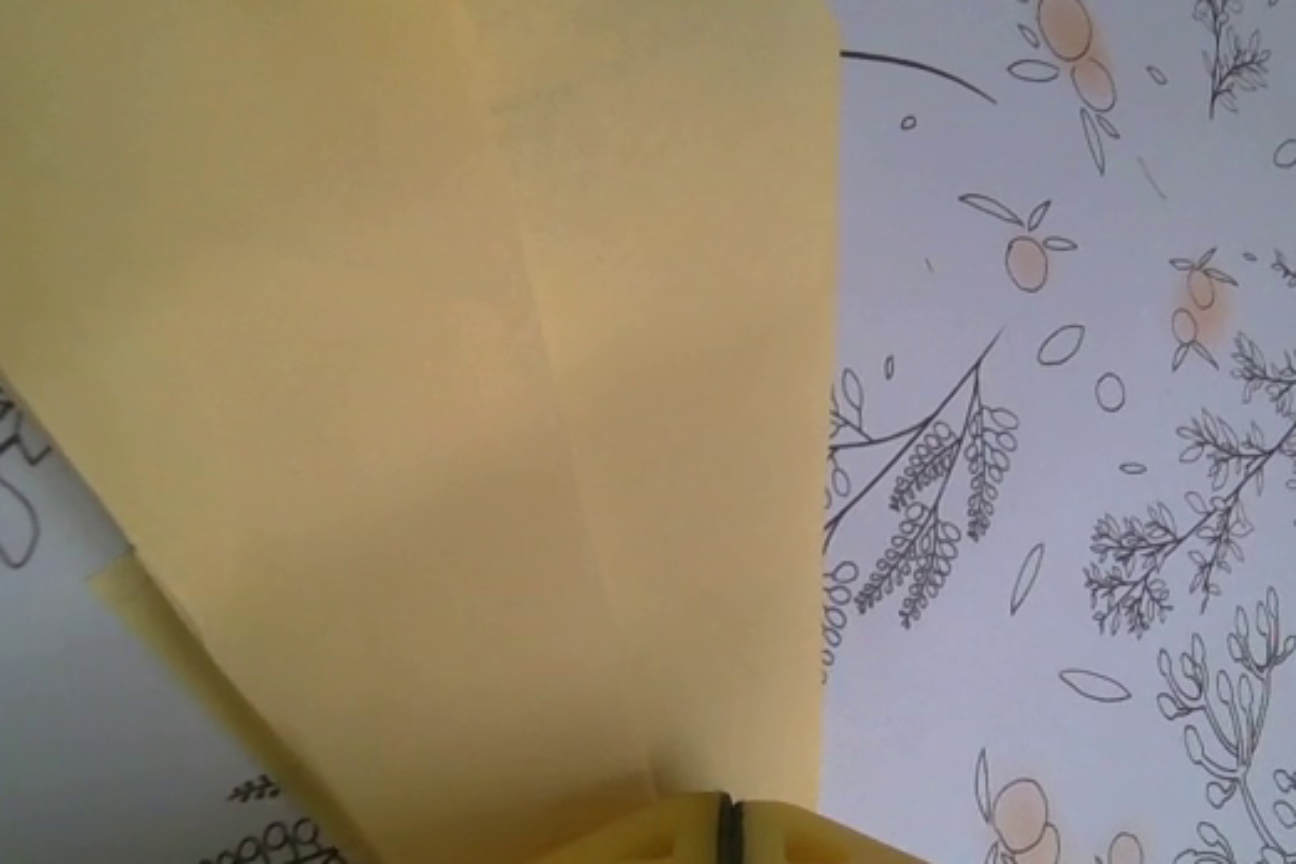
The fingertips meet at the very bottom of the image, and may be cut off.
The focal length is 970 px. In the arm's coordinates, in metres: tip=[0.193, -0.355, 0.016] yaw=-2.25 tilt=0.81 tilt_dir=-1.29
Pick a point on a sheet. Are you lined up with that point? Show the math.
Sheet: pixel (453, 398)
Going straight down, the gripper lands at: (710, 847)
Offset right in the image ~ -0.028 m
Offset up in the image ~ 0.042 m
Image right, in the arm's axes = (cos(yaw), sin(yaw)) = (cos(-2.25), sin(-2.25)) = (-0.628, -0.778)
Image up, in the arm's axes = (-sin(yaw), cos(yaw)) = (0.778, -0.628)
Move = offset right * image right + offset up * image up = -0.028 * (-0.628, -0.778) + 0.042 * (0.778, -0.628) = (0.050, -0.005) m
New position = tip + move = (0.193, -0.355) + (0.050, -0.005) = (0.243, -0.360) m
Distance to move = sqrt(0.050**2 + (-0.005)**2) = 0.050 m
Lined up (within 0.02 m)? 0.050 >= 0.02, so no
